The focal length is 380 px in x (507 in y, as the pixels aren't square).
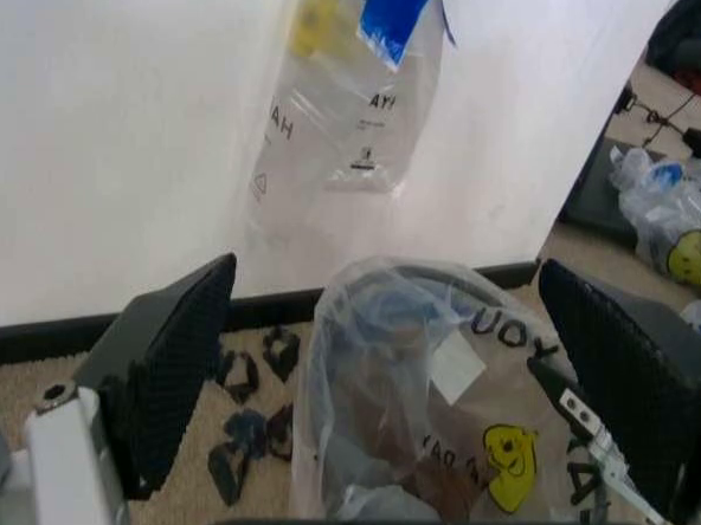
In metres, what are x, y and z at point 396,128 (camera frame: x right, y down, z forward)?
(0.064, -0.138, 0.529)

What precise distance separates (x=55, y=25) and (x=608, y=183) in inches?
48.96

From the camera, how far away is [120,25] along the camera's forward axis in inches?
14.34

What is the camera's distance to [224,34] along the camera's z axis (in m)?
0.40

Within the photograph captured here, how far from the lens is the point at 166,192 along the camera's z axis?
0.47 m

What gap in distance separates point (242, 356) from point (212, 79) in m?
0.31

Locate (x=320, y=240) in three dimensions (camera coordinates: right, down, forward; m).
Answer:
(-0.045, -0.025, 0.590)

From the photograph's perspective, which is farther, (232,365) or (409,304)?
(232,365)

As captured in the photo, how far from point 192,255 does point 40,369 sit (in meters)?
0.23

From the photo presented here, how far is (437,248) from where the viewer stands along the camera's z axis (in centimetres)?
69.8

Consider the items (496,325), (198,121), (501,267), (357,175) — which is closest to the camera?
(496,325)

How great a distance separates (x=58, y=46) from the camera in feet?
1.17

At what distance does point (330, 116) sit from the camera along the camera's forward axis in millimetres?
408

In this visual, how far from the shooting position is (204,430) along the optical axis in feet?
1.70

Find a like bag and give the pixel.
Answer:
(451, 383)

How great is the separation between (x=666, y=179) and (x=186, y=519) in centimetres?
119.2

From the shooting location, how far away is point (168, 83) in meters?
0.40

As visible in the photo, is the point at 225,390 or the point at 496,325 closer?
the point at 496,325
